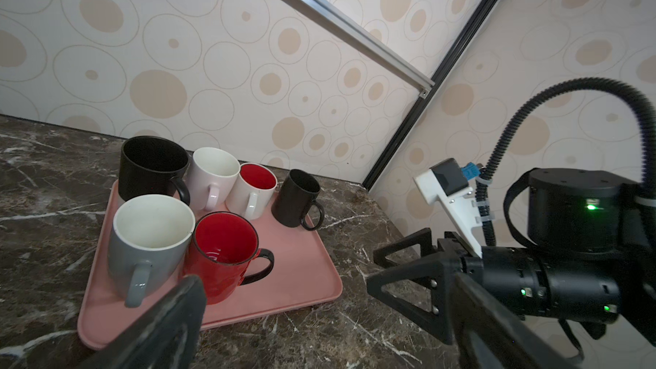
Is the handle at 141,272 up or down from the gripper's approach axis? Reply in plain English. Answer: In the gripper's frame, pointing straight at the handle at 141,272 requires the gripper to move down.
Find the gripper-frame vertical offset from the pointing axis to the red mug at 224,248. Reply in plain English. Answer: The TCP, moving up or down in gripper coordinates to center on the red mug at 224,248, needs to go 21.3 cm down.
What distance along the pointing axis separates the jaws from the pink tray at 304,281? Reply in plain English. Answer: The gripper's remaining advance to be level with the pink tray at 304,281 is 23.6 cm.
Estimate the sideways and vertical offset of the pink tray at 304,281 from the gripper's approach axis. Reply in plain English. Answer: The in-plane displacement from the gripper axis to the pink tray at 304,281 amounts to 3.7 cm to the left and 31.7 cm down.
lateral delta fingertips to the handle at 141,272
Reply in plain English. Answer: Seen from the wrist camera, the handle at 141,272 is offset from the fingertips by 18.2 cm to the left.
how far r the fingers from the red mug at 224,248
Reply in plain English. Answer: Right now, the red mug at 224,248 is 34.0 cm from the gripper tips.
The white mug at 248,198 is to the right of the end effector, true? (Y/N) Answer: N
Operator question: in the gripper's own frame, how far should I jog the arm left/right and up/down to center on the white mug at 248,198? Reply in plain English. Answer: The in-plane displacement from the gripper axis to the white mug at 248,198 amounts to 14.4 cm to the left and 20.0 cm down.
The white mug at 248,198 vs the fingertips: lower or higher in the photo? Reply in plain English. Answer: In the photo, the white mug at 248,198 appears higher than the fingertips.
